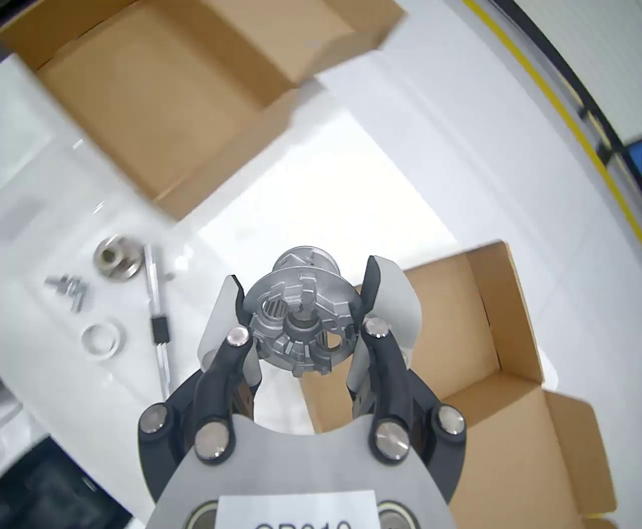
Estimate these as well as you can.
What is the direct line distance between pixel <144, 9> and the grey toothed metal hub @ <304, 321>? Use millimetres.
about 526 millimeters

Taking depth into account, what's the distance between pixel <67, 183> and pixel <550, 22>? Use millimetres.
about 1938 millimeters

If I'm looking through this camera, how far away is the grey toothed metal hub @ <304, 321>? Use millimetres.
about 116 millimeters

Depth estimate for pixel <67, 183>, please. Use millimetres.
about 287 millimeters

Estimate the camera's range to pixel <296, 106>. Use millimetres.
about 351 millimeters

